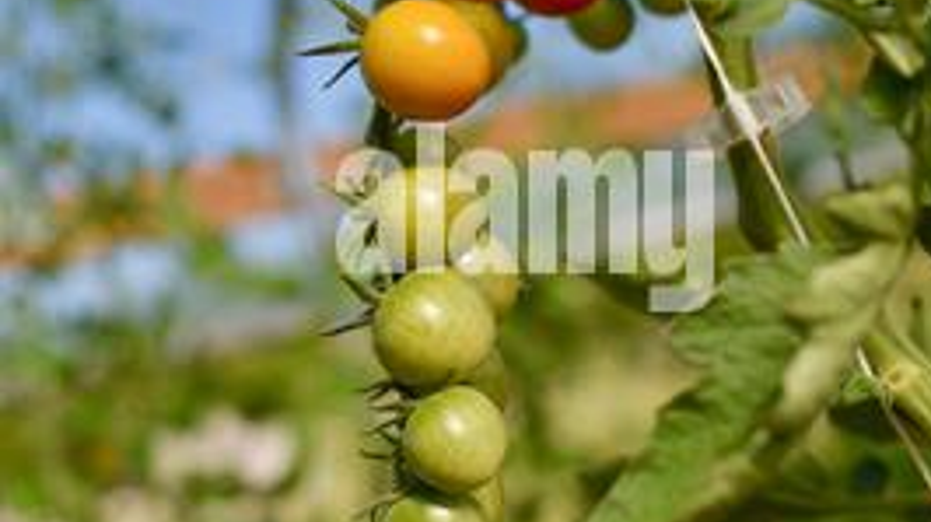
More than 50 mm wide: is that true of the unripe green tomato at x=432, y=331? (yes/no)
No
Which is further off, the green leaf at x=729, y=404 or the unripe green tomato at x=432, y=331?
unripe green tomato
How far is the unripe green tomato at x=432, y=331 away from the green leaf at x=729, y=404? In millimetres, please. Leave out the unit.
103
